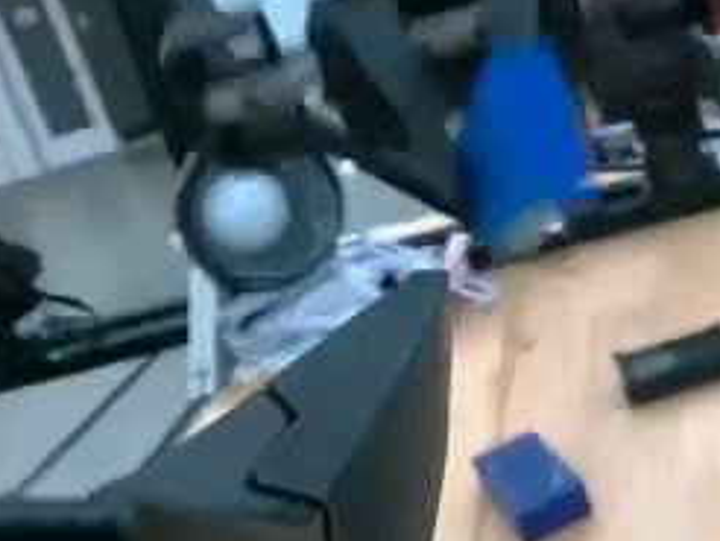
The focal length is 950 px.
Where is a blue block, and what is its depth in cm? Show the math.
Position in the image: (534, 486)
Edges: (498, 504), (570, 465)
Apparent size = √((570 − 498)² + (504 − 465)²) = 82 px
Real size ≈ 3.7 cm
Depth = focal length × real size ÷ apparent size = 950 × 3.7 ÷ 82 = 42.9 cm
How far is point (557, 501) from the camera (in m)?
0.41
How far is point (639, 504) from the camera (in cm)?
41.2
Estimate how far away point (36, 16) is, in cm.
476.2
